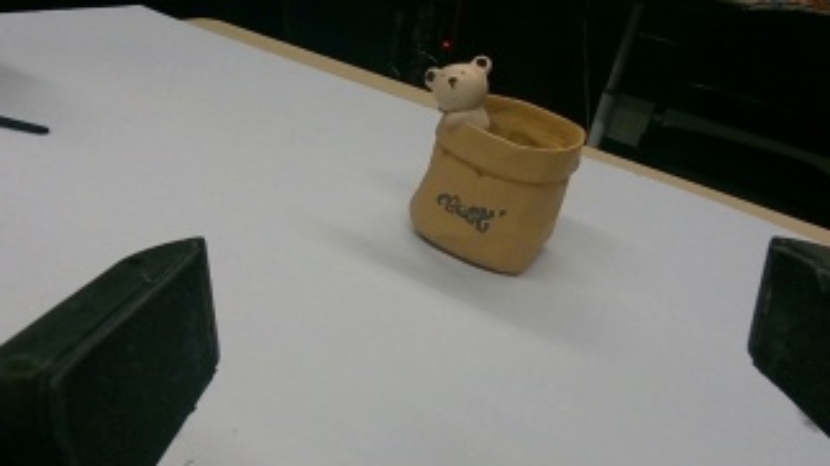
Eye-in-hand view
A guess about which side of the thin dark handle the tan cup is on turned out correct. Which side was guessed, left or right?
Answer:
right
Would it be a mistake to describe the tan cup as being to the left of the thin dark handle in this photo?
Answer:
yes
